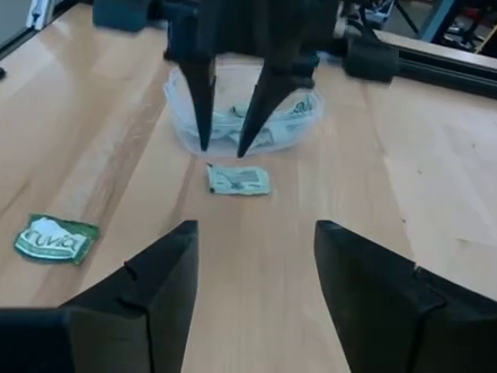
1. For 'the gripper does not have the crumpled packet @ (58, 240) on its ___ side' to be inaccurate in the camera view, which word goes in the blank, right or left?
left
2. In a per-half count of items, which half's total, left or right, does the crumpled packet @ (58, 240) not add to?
right
